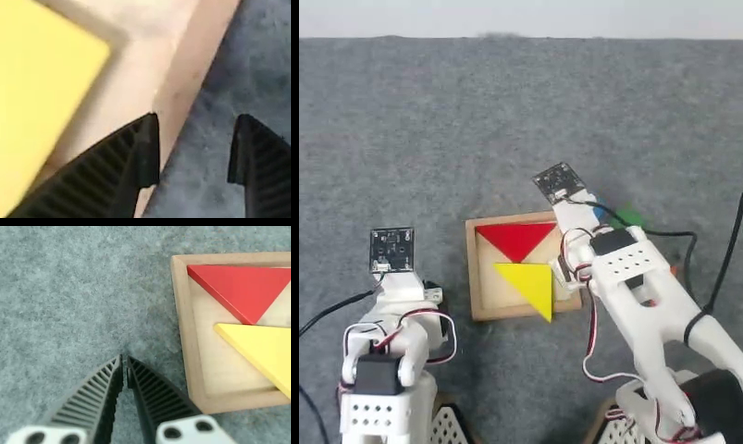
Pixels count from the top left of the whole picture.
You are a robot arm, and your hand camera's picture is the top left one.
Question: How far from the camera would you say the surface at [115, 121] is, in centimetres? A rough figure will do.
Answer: around 14 centimetres

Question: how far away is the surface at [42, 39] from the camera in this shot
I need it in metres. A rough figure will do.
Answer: around 0.13 metres

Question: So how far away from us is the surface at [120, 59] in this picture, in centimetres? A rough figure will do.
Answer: around 14 centimetres

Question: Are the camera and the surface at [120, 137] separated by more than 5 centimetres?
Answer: yes

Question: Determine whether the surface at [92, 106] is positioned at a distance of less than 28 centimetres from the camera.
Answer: yes

